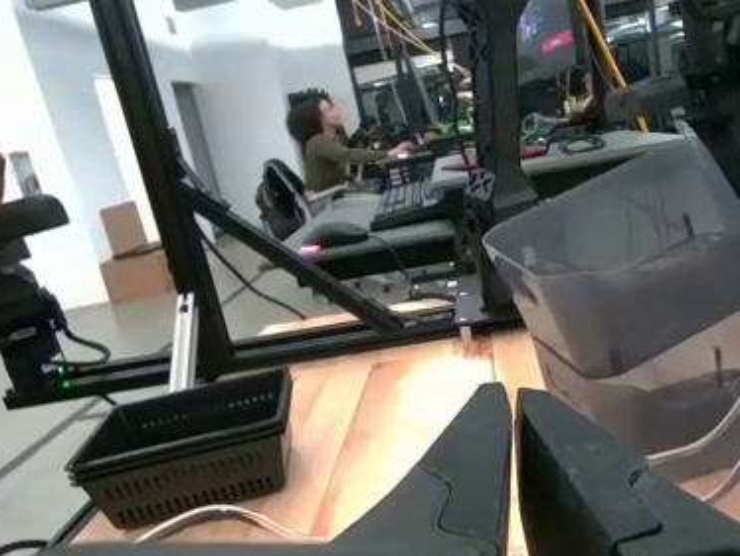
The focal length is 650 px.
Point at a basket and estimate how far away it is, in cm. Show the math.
Pixel: (186, 450)
Endpoints: (72, 479), (288, 429)
Size in pixels = √((288 - 72)² + (479 - 429)²) = 222 px
Physical size ≈ 15.7 cm
Distance = focal length · physical size / size in pixels = 650 · 15.7 / 222 = 46.0 cm
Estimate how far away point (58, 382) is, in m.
0.773
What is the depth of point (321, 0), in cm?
453.5
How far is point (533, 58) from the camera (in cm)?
115.2
